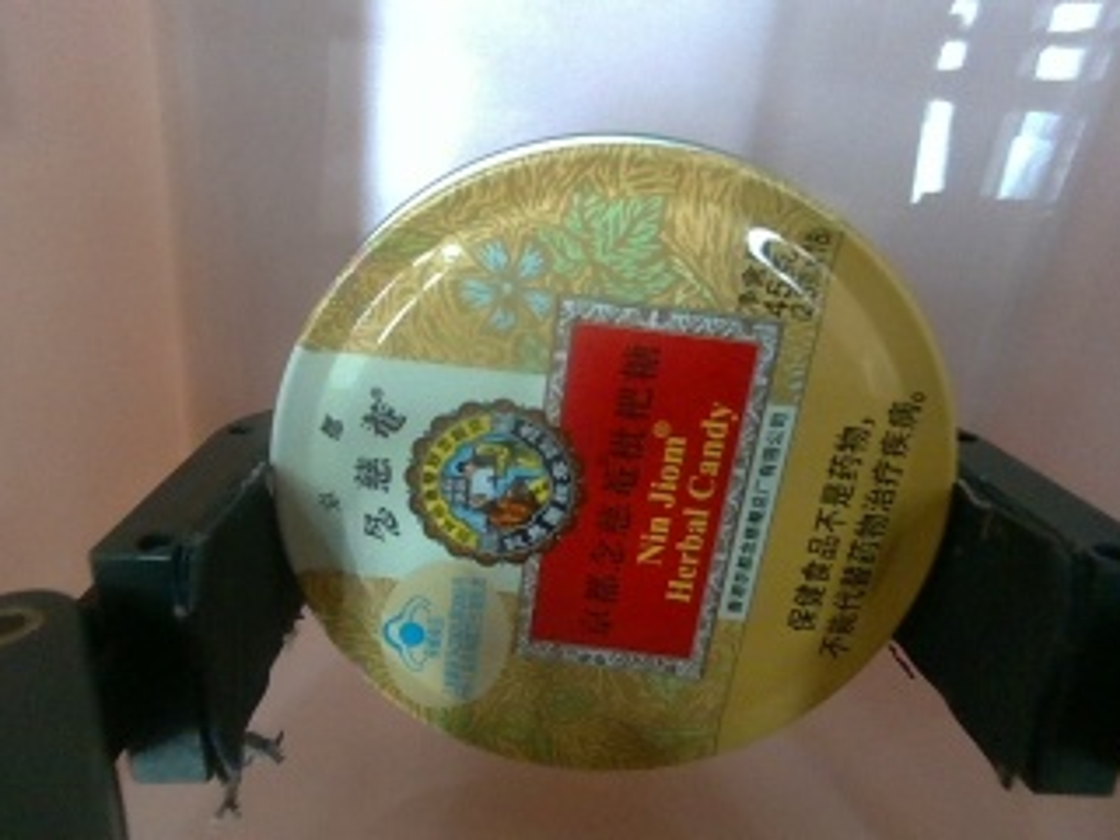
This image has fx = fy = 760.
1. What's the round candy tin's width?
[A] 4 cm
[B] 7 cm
B
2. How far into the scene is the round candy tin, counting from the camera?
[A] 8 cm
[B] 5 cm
A
